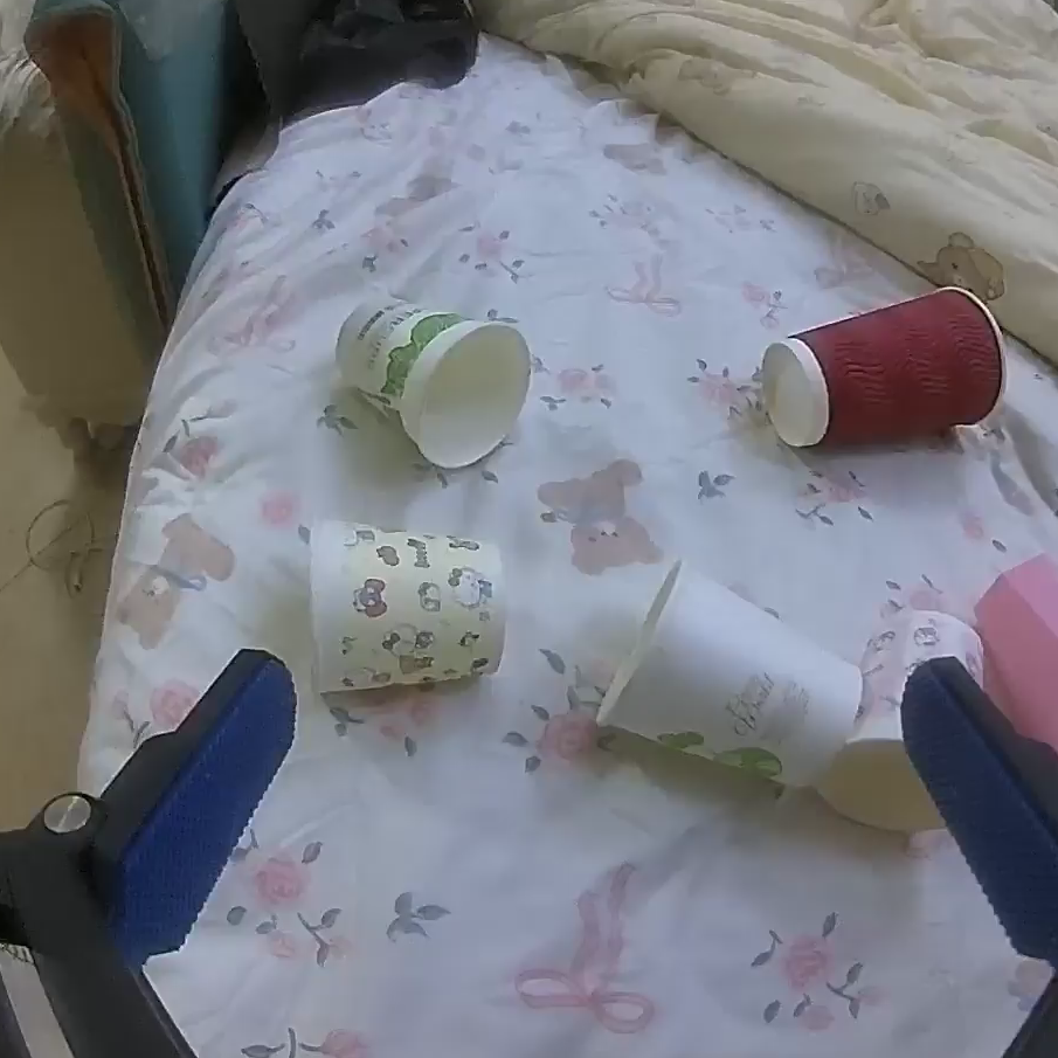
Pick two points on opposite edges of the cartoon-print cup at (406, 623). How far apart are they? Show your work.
Physical span ≈ 5.7 cm
Opposite edges: (403, 532), (409, 686)
Span in the image = √((409 - 403)² + (686 - 532)²) = 154 px
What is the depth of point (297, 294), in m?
0.40
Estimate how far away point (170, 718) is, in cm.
22.7
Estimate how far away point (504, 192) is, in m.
0.51
